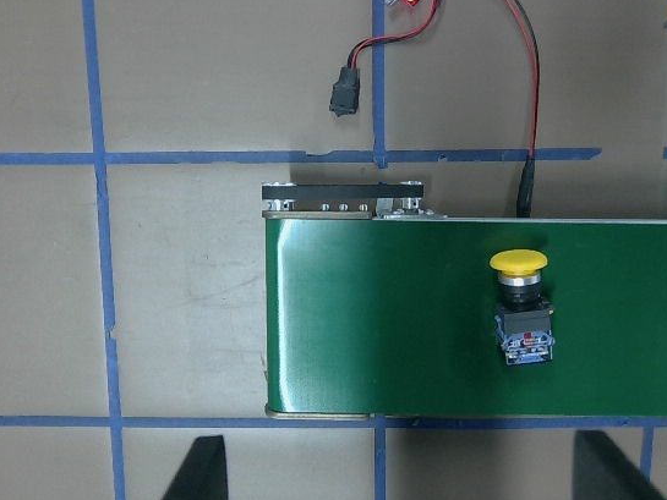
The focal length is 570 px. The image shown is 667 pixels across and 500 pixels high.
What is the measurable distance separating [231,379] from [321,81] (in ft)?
0.89

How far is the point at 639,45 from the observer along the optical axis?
1.489 ft

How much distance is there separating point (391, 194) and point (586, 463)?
316 mm

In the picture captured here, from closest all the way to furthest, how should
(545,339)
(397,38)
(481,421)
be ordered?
(545,339) < (397,38) < (481,421)

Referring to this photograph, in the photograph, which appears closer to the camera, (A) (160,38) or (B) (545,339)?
(B) (545,339)

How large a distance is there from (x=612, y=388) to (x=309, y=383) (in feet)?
0.75

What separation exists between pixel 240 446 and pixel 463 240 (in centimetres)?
28.2

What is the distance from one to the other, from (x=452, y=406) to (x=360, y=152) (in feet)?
0.71

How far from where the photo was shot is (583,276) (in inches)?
16.25

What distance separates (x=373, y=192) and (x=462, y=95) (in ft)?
0.39

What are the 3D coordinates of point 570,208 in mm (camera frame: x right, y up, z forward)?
(202, 35, 476)

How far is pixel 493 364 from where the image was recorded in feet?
1.39

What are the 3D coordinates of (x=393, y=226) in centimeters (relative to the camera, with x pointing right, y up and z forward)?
(4.4, 1.7, 41.3)

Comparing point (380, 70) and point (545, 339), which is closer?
point (545, 339)

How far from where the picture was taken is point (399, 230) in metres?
0.41

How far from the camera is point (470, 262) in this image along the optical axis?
16.30 inches

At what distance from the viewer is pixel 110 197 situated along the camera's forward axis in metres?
0.49

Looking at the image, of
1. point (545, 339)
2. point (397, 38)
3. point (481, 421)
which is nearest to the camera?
point (545, 339)

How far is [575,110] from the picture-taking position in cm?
46.4

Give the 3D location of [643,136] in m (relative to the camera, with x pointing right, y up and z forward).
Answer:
(0.258, 0.095, 0.464)

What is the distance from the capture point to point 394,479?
0.52 m

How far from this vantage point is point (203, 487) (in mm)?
126

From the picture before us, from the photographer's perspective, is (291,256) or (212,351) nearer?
(291,256)
